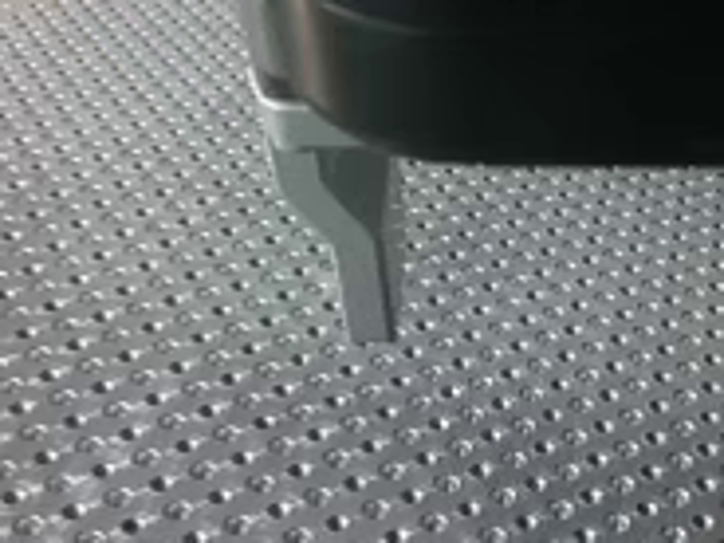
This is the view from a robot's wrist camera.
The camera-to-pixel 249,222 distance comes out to 556 millimetres.
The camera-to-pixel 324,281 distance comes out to 519 millimetres.
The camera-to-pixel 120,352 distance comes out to 467 millimetres.
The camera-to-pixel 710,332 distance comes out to 506 millimetres.
